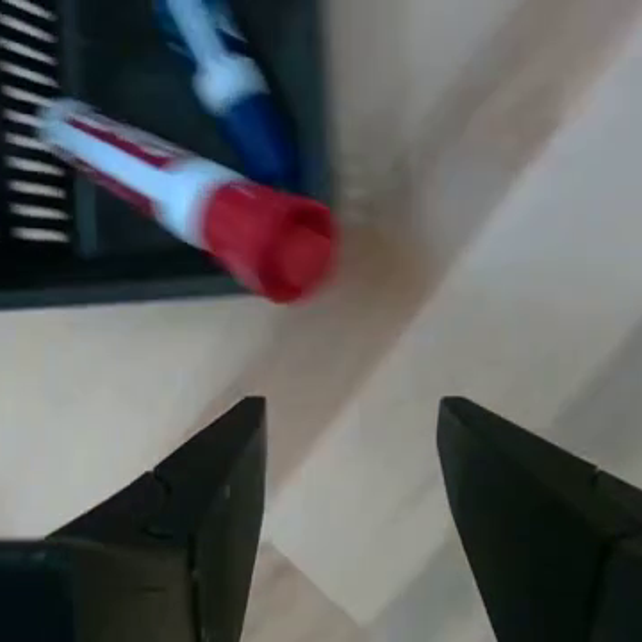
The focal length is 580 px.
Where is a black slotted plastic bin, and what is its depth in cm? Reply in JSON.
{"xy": [22, 239], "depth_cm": 16.5}
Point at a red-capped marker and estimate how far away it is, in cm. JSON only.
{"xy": [263, 229], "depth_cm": 9.5}
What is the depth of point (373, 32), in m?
0.155
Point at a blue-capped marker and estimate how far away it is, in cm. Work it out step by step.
Location: (232, 88)
Edge pixels: (204, 104), (263, 75)
Apparent span = √((263 − 204)² + (104 − 75)²) = 66 px
Real span ≈ 1.7 cm
Distance = focal length × real span ÷ apparent span = 580 × 1.7 ÷ 66 = 14.9 cm
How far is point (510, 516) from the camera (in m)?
0.078
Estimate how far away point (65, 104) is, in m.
0.163
